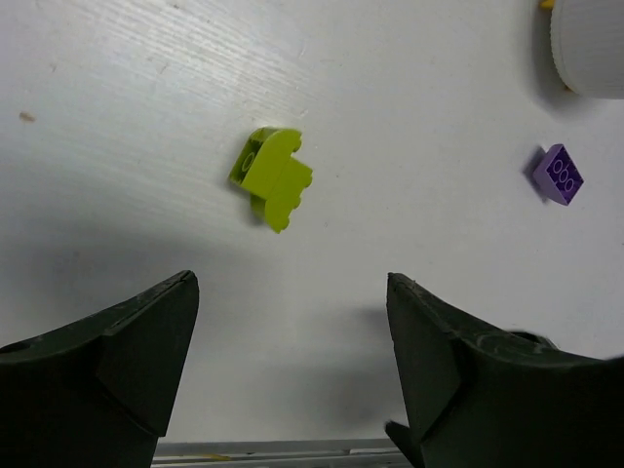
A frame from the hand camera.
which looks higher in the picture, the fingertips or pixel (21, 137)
pixel (21, 137)

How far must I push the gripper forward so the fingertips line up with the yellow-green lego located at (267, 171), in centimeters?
9.9

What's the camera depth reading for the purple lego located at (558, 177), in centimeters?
37.5

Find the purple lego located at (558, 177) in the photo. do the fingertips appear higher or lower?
lower

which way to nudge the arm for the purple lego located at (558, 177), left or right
right

